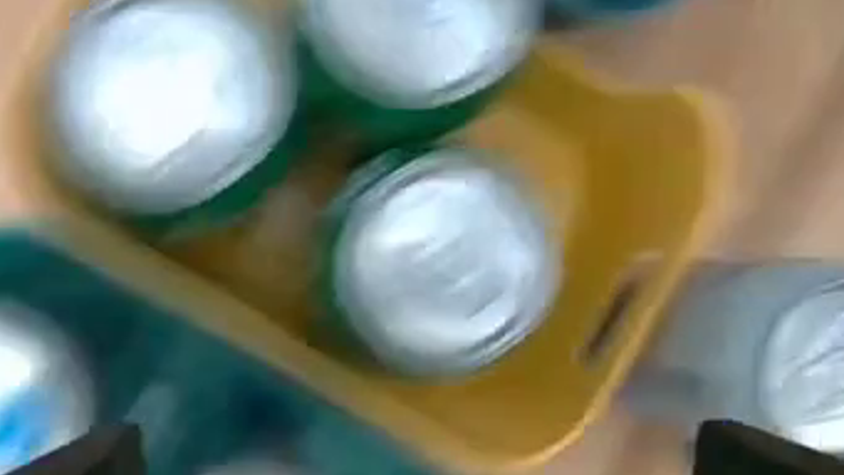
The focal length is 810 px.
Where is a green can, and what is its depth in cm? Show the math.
Location: (174, 72)
Endpoints: (50, 101), (295, 101)
Apparent size = 295 - 50 = 245 px
True size ≈ 6.0 cm
Distance = focal length × true size / apparent size = 810 × 6.0 / 245 = 19.8 cm
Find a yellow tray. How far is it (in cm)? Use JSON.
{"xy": [620, 152], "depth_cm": 30.3}
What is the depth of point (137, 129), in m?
0.20
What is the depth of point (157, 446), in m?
0.32
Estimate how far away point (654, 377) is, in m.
0.28
